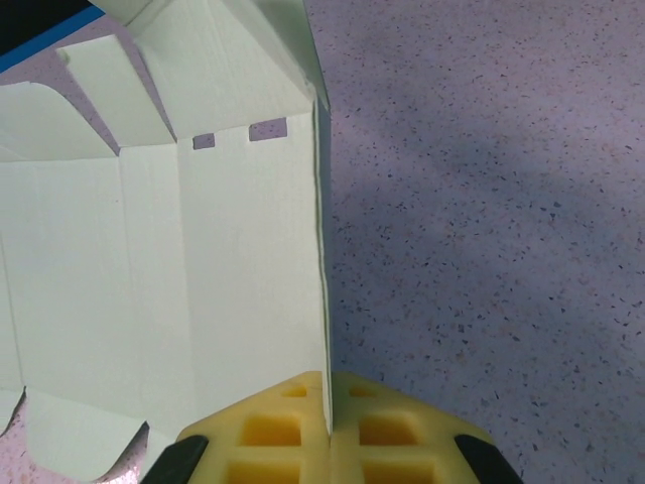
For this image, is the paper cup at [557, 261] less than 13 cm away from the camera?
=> I'd need a view that shows the paper cup, and this one doesn't.
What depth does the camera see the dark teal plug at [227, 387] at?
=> The camera can't see the dark teal plug from here.
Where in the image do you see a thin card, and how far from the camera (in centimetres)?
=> [151, 282], 16.1 cm
